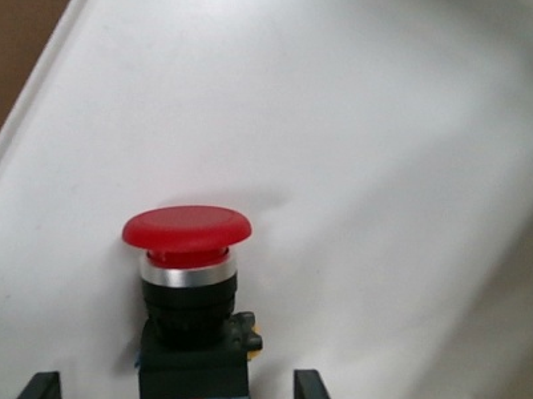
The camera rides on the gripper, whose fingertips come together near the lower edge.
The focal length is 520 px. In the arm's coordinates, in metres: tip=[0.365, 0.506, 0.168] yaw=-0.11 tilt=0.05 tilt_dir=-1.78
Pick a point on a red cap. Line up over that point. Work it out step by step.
Red cap: pixel (178, 236)
Spot straight below the gripper: (176, 388)
Gap right in the picture ≈ 0.002 m
Gap up in the picture ≈ 0.052 m
Picture right, in the arm's axes = (cos(yaw), sin(yaw)) = (cos(-0.11), sin(-0.11)) = (0.994, -0.110)
Picture up, in the arm's axes = (-sin(yaw), cos(yaw)) = (0.110, 0.994)
Move = gap right × picture right + gap up × picture up = 0.002 × (0.994, -0.110) + 0.052 × (0.110, 0.994) = (0.008, 0.051) m
New position = tip + move = (0.365, 0.506) + (0.008, 0.051) = (0.373, 0.557) m
Length of the move = √(0.008² + 0.051²) = 0.052 m
Lined up already (within 0.02 m)? 0.052 ≥ 0.02, so no
